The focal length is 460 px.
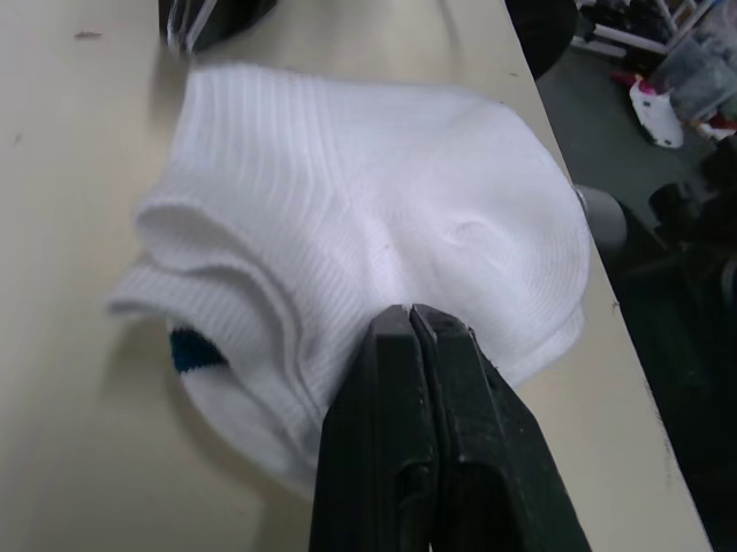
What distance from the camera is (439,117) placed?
0.413ft

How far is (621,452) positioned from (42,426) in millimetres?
127

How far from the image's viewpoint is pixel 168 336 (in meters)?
0.089

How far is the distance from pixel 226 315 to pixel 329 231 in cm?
2.8

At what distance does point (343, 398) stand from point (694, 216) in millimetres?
514

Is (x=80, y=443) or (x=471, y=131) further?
(x=471, y=131)

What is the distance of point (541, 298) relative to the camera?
107mm

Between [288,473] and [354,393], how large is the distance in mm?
26

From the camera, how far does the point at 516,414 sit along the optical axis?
0.065 metres

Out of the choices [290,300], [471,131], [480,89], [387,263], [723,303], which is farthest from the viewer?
[723,303]

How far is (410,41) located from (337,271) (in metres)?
0.135

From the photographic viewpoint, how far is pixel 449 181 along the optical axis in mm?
117

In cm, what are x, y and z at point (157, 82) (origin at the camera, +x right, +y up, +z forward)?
(-6.2, 5.7, 13.2)

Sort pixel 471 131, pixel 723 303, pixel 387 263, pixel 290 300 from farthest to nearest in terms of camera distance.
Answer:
pixel 723 303, pixel 471 131, pixel 387 263, pixel 290 300

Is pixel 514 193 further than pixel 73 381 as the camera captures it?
Yes

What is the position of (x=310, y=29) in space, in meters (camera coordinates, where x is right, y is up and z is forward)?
(-0.022, 0.092, 0.168)

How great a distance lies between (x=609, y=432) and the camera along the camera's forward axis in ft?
0.364

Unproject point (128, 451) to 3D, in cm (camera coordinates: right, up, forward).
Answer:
(-4.5, -3.3, 8.3)

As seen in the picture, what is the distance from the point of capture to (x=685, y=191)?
482 millimetres

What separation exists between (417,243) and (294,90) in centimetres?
5.1

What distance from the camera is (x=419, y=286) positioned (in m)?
0.102

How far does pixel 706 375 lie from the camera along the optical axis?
0.774 ft

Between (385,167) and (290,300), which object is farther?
(385,167)
